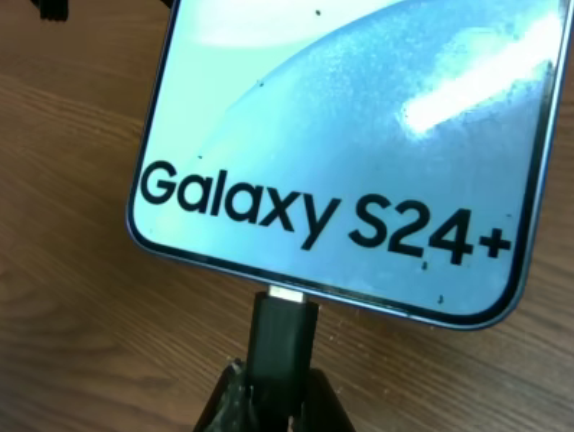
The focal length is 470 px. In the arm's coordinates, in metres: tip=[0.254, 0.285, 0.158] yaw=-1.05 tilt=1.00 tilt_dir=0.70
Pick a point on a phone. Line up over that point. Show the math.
Phone: at (349, 129)
Where the gripper would land: (288, 392)
Gap right in the picture ≈ 0.020 m
Gap up in the picture ≈ 0.036 m
Picture right, in the arm's axes = (cos(yaw), sin(yaw)) = (cos(-1.05), sin(-1.05)) = (0.498, -0.867)
Picture up, in the arm's axes = (-sin(yaw), cos(yaw)) = (0.867, 0.498)
Move = gap right × picture right + gap up × picture up = 0.020 × (0.498, -0.867) + 0.036 × (0.867, 0.498) = (0.041, 0.001) m
New position = tip + move = (0.254, 0.285) + (0.041, 0.001) = (0.295, 0.286) m
Length of the move = √(0.041² + 0.001²) = 0.041 m
Lined up already (within 0.02 m)? 0.041 ≥ 0.02, so no
